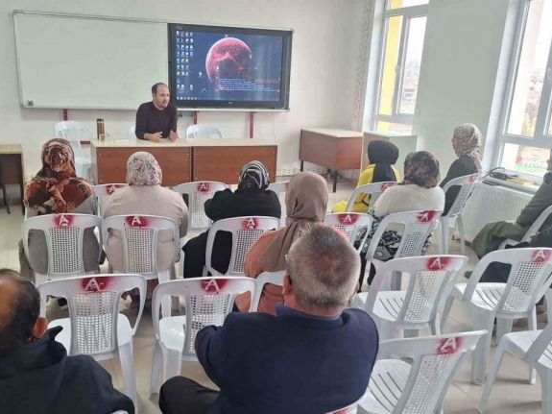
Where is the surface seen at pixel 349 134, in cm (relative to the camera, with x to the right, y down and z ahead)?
(100, -97, 661)

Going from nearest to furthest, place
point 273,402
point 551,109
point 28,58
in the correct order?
point 273,402, point 551,109, point 28,58

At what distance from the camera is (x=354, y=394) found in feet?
4.04

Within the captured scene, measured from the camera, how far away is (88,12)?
564 cm

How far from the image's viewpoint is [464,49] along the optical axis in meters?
5.14

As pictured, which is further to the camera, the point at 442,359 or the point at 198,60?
the point at 198,60

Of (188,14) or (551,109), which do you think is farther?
(188,14)

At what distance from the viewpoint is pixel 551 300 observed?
2.70 meters

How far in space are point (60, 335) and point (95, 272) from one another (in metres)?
0.91

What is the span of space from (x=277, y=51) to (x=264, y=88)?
54cm

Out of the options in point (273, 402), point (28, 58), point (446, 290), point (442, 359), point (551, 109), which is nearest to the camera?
point (273, 402)

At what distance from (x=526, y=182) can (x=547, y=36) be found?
1.38m

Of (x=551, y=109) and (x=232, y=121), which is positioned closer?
(x=551, y=109)

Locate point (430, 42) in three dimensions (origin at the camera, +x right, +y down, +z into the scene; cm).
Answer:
(173, -184, 553)

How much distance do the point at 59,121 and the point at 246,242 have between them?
4.15 metres

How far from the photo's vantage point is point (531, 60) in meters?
4.74

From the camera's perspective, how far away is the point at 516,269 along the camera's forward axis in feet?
7.52

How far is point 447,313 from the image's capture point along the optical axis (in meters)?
2.89

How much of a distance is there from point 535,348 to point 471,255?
8.55 ft

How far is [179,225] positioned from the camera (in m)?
2.84

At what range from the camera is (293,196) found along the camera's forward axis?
7.39ft

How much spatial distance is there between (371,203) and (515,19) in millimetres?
2606

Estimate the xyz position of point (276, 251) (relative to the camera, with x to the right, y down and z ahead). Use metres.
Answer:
(0.00, 0.19, 2.09)
